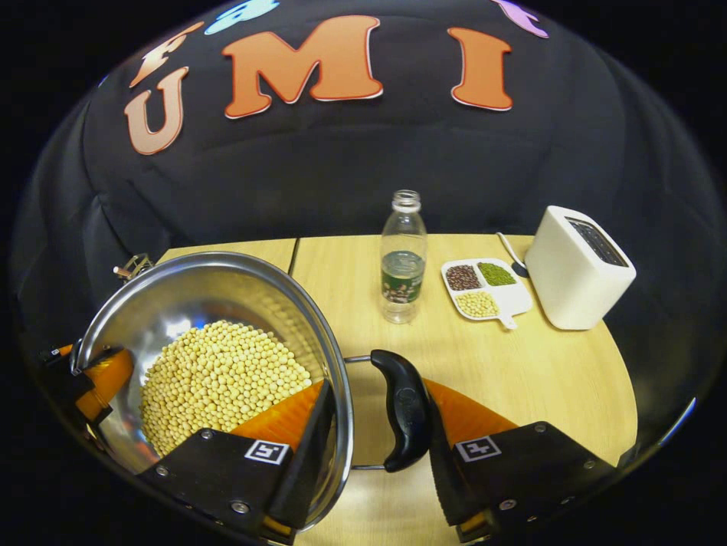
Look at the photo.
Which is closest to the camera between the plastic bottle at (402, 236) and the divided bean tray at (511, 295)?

The plastic bottle

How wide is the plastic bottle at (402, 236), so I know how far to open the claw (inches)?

Around 2 inches

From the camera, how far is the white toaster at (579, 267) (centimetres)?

Around 24 centimetres

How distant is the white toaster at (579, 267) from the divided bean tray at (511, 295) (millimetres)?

Around 129 millimetres

